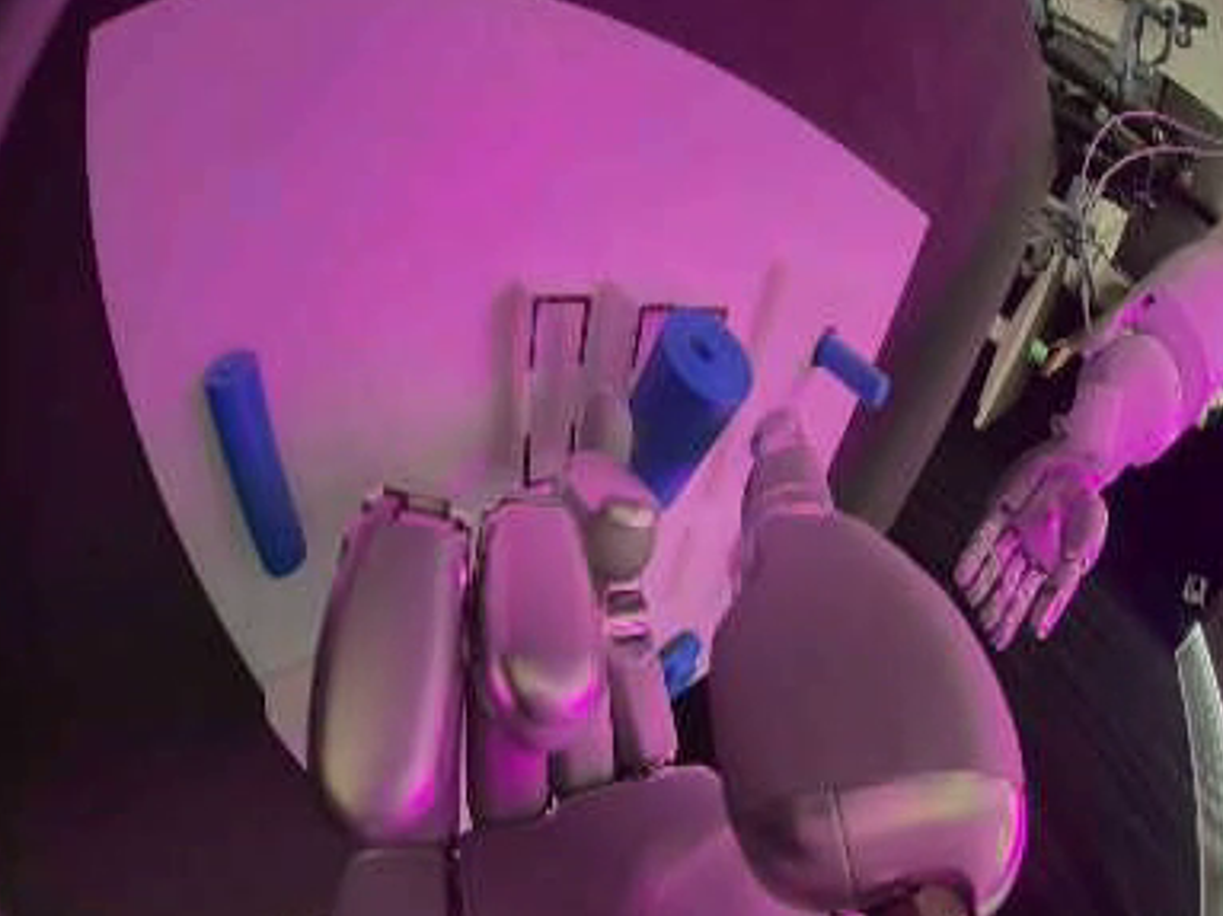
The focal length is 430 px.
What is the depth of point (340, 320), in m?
0.079
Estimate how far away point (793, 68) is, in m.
0.114
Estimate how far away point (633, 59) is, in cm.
8.7
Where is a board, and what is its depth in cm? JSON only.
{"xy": [372, 142], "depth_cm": 6.3}
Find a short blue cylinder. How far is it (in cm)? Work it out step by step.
Location: (684, 390)
Edges: (637, 379), (725, 424)
Span in pixels = √((725 − 637)² + (424 − 379)²) = 99 px
Actual span ≈ 2.9 cm
Distance = focal length × actual span / span in pixels = 430 × 2.9 / 99 = 12.6 cm
